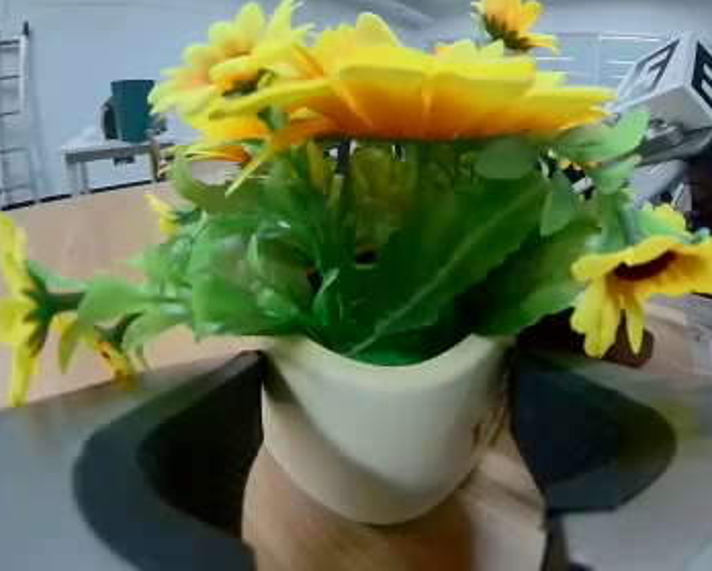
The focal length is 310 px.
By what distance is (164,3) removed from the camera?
7.388 ft

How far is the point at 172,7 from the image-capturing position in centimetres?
232.8

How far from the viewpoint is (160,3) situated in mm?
2226

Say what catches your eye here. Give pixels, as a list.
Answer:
- ladder [7,113]

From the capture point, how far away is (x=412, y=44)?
15.385 ft

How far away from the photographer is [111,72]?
7.691ft

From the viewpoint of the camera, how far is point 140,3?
2.102 m

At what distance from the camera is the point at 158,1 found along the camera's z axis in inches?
86.68

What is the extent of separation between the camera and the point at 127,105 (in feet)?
3.591
